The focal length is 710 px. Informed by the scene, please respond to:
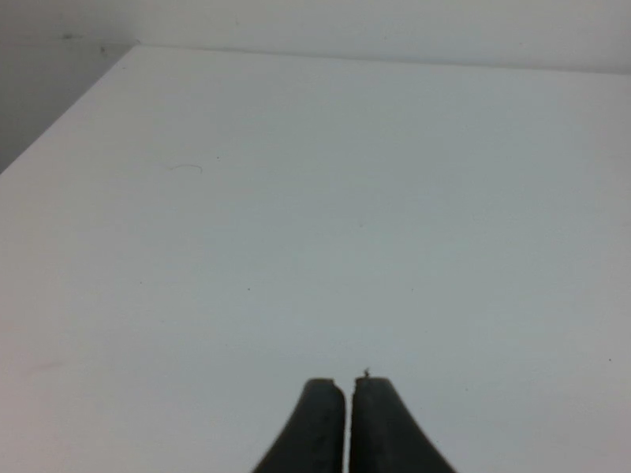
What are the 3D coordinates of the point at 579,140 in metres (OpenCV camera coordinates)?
(0.176, -0.064, 0.473)

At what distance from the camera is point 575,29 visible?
1.765 ft

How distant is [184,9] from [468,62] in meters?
0.237

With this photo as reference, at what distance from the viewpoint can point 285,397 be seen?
308mm

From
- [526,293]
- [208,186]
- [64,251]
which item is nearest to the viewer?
[526,293]

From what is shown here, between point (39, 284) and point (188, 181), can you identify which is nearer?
point (39, 284)

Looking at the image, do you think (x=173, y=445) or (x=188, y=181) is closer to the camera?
(x=173, y=445)

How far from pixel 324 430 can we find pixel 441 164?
14.80 inches

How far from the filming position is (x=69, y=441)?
0.961 feet

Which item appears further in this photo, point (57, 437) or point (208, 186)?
point (208, 186)

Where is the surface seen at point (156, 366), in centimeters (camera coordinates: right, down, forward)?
(-7.2, 5.9, 32.4)

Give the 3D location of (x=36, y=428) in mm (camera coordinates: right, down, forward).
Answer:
(-116, 80, 299)

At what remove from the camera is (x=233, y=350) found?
0.331 m

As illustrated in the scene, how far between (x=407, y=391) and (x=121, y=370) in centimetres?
12.9

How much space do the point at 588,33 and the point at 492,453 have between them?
0.376 metres

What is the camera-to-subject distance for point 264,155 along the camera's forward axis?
47.1 cm

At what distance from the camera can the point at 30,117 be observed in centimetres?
70.2

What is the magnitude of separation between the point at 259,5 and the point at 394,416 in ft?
1.733

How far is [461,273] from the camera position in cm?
36.9

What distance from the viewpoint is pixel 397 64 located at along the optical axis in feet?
1.885

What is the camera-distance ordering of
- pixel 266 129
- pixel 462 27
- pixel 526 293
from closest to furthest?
pixel 526 293
pixel 266 129
pixel 462 27

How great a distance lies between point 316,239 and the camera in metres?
0.396

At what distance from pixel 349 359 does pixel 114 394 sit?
0.104 m
